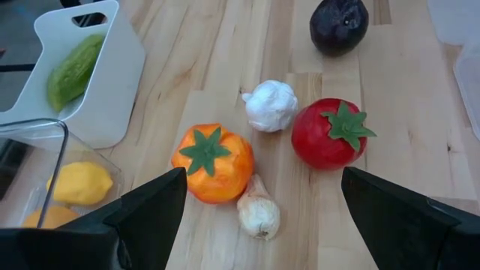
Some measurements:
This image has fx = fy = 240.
Q1. Leave the rightmost of the two items and take the other. Which one gets taken, the red tomato at (330, 133) or the orange tomato at (212, 162)?
A: the orange tomato B: the red tomato
A1. A: the orange tomato

Q2. A curtain drawn sideways across the camera's view hides the orange tomato at (212, 162) sooner than the red tomato at (330, 133). Was it drawn from the left or right?
A: right B: left
A2. B: left

